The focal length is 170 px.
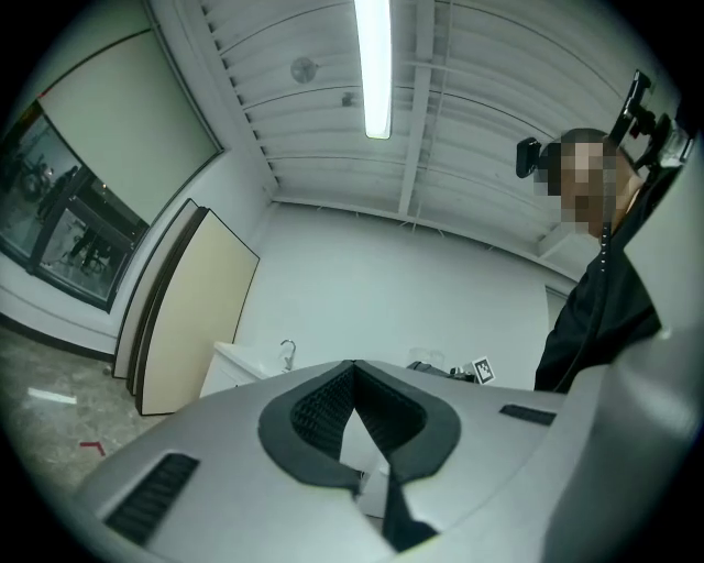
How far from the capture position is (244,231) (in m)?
2.047

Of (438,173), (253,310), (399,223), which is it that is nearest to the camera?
(438,173)

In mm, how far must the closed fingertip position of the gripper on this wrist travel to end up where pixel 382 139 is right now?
1480

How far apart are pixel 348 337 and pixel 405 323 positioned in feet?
1.848

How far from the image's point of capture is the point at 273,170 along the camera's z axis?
2.053 metres

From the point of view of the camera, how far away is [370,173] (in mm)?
1703

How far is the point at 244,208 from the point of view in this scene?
76.80 inches

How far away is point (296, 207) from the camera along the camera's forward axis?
7.828ft

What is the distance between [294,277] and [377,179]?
150.2cm

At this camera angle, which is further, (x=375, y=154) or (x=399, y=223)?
(x=399, y=223)

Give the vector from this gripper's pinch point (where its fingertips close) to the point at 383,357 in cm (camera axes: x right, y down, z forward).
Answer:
(27.9, 65.5, 131.6)

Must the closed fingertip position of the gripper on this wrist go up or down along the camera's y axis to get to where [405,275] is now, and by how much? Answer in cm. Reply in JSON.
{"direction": "up", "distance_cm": 11.0}

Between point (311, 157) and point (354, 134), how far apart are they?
63.9 cm

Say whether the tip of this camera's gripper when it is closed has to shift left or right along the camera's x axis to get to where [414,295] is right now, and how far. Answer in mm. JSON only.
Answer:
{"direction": "right", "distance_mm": 628}

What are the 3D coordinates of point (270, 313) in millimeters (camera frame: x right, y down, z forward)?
(-906, 369, 1716)

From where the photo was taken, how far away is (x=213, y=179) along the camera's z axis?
1.408 m

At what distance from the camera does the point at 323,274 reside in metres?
1.846

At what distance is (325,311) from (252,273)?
1.091 m

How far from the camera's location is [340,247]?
197.3cm

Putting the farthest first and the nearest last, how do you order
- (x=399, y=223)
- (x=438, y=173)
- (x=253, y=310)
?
(x=399, y=223), (x=253, y=310), (x=438, y=173)

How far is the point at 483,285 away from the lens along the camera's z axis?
5.199 feet

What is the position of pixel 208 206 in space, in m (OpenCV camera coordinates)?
(-1.640, -0.855, 1.456)

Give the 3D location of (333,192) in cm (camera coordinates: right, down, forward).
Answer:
(-24.8, -121.0, 212.6)

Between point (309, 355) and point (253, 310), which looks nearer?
point (309, 355)

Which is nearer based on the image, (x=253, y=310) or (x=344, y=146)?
(x=344, y=146)

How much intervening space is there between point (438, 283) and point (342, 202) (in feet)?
4.963

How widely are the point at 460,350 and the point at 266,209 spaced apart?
3141 millimetres
